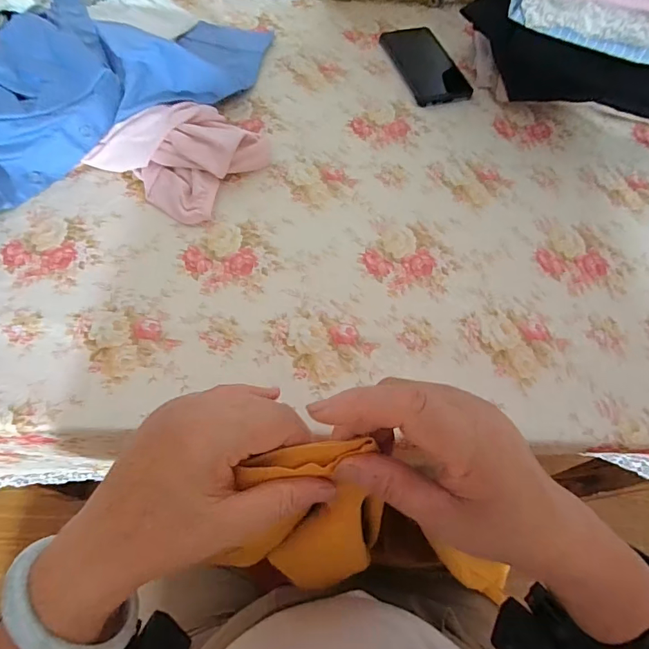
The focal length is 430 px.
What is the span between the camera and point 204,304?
0.426 metres

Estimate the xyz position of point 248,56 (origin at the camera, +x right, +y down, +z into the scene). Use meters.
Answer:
(-0.104, -0.365, 0.588)

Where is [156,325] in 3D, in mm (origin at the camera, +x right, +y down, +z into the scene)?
(-162, 1, 415)

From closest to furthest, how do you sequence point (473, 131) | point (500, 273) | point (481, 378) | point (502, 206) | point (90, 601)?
point (90, 601)
point (481, 378)
point (500, 273)
point (502, 206)
point (473, 131)

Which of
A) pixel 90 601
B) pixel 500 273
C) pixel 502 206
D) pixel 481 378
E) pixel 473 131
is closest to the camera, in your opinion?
pixel 90 601

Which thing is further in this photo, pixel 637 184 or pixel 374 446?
pixel 637 184

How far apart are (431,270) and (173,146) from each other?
0.316 m

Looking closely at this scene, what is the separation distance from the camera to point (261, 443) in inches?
8.89

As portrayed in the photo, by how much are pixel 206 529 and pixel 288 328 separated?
220mm

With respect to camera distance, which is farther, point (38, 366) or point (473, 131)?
point (473, 131)

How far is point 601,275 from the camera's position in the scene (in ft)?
1.485

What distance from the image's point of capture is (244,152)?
0.485 meters

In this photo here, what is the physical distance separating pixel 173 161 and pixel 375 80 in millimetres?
302

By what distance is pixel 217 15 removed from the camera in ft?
2.205

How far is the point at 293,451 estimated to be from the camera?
0.763 ft

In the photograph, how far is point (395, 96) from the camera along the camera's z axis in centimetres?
57.6

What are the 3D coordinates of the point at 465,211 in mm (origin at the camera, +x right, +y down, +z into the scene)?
(160, -128, 487)

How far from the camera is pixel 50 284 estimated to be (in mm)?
433

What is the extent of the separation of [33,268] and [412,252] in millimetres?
392

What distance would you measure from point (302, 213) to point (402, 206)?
0.113 m

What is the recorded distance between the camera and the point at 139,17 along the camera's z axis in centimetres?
59.9

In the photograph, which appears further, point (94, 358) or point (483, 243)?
point (483, 243)

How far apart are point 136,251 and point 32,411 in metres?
0.181
